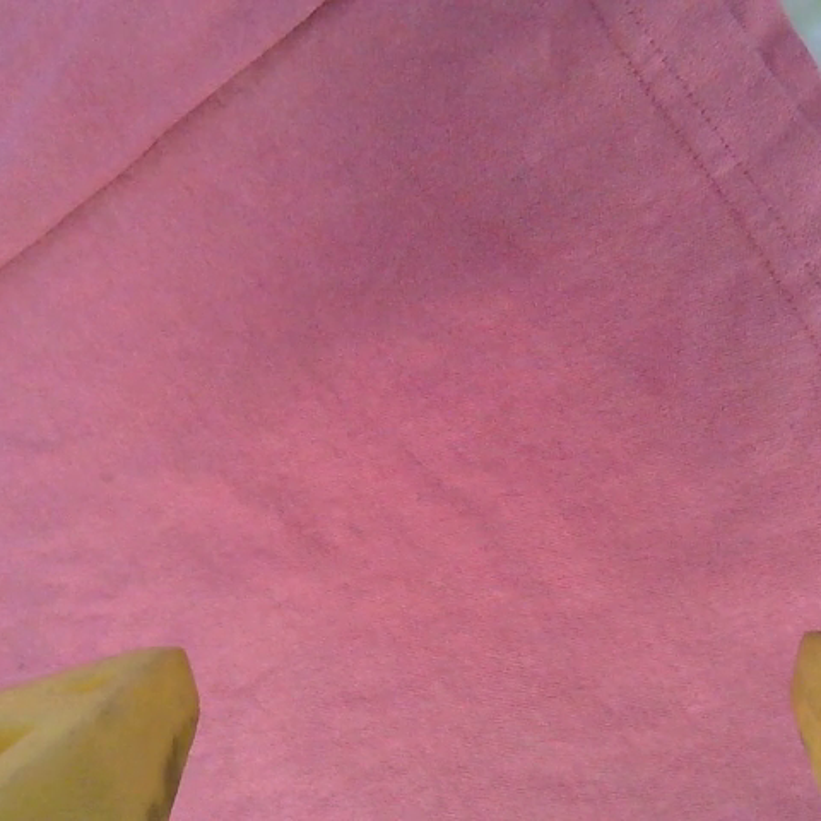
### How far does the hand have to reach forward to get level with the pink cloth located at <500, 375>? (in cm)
7.7 cm.

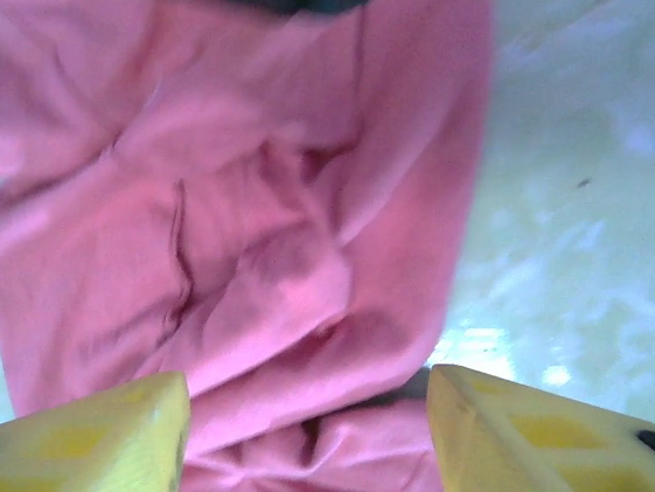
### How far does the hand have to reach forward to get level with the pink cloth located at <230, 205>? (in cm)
12.6 cm.

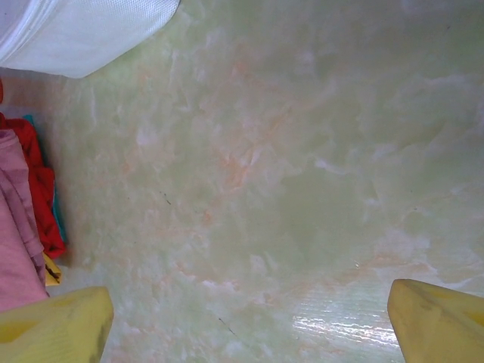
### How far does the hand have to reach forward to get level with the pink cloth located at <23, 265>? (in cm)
21.8 cm.

